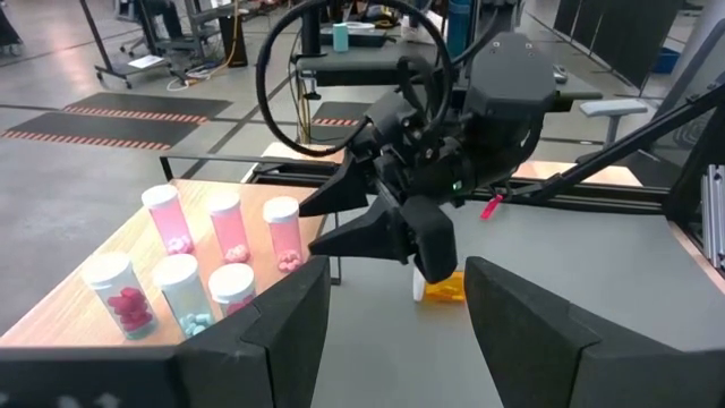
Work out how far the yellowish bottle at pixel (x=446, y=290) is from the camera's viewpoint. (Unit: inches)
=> Estimated at 18.1 inches.
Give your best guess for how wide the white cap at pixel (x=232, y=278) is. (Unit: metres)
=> Roughly 0.027 metres.
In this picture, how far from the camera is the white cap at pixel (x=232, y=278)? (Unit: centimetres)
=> It's 22.7 centimetres away.
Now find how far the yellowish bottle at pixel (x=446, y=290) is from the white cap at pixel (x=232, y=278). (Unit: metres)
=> approx 0.304 metres
